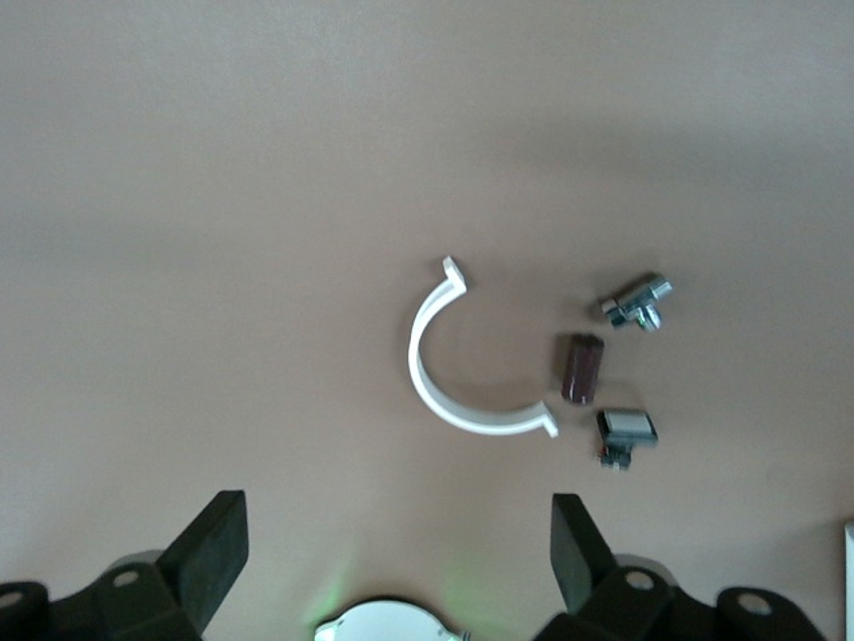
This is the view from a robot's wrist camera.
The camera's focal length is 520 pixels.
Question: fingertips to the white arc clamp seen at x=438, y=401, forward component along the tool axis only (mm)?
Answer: 328

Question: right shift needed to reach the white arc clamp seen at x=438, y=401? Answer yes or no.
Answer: yes

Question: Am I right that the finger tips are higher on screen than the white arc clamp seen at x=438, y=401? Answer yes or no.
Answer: no

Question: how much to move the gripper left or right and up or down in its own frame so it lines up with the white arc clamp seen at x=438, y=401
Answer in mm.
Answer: right by 16; down by 38

